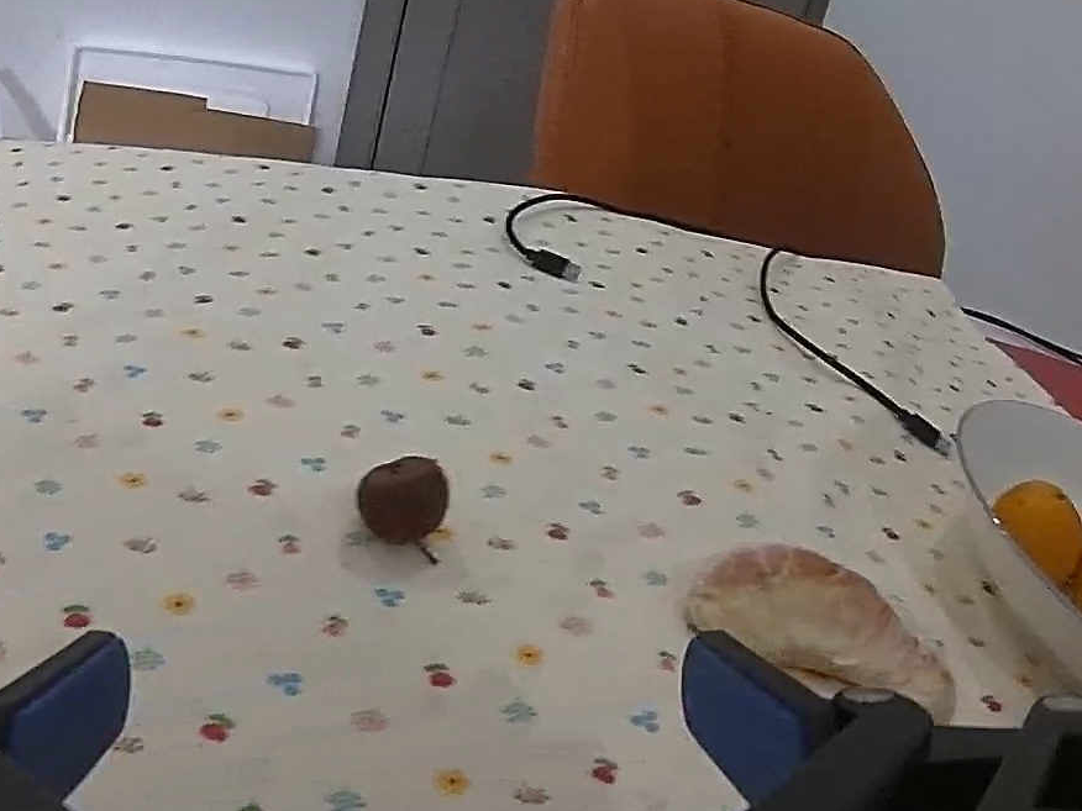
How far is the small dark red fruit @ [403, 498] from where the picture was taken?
24.4 cm from the camera.
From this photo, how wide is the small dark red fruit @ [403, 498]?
I'd put it at 2.5 cm.
